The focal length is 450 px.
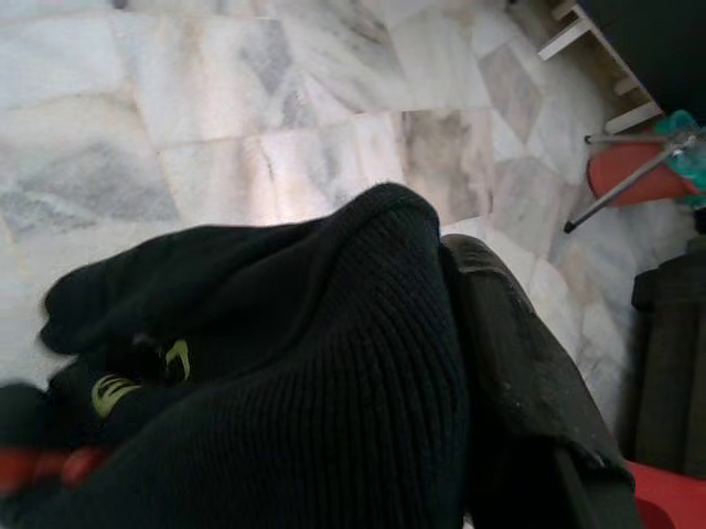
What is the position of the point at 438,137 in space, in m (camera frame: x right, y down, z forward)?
(0.225, -0.320, 1.189)

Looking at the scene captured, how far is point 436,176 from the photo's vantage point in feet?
3.767

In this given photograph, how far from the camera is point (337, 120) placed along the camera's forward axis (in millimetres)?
1027

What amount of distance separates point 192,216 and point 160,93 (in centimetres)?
24.6

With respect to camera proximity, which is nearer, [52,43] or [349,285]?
[349,285]

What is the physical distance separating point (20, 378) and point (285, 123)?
25.45 inches

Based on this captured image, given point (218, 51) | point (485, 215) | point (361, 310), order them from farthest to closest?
1. point (485, 215)
2. point (218, 51)
3. point (361, 310)

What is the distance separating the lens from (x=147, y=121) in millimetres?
810

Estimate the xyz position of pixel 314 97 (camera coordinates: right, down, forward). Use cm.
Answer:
(-8.7, -36.2, 101.1)

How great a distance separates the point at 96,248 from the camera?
0.718 meters

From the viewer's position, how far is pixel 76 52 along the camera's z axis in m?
0.783

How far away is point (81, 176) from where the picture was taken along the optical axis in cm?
73.4

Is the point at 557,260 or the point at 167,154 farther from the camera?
the point at 557,260

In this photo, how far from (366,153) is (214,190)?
0.376m

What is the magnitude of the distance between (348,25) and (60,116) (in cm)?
69.9

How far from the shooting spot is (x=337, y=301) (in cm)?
6.5

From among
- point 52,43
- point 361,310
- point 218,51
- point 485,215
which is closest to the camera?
point 361,310

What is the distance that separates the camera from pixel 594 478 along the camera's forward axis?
2.47 inches

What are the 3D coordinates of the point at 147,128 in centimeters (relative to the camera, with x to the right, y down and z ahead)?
(-37.3, -23.4, 80.8)

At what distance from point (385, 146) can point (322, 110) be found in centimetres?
17.5

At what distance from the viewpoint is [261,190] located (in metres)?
0.889

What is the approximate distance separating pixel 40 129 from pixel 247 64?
16.21 inches

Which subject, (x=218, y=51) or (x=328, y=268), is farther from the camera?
(x=218, y=51)
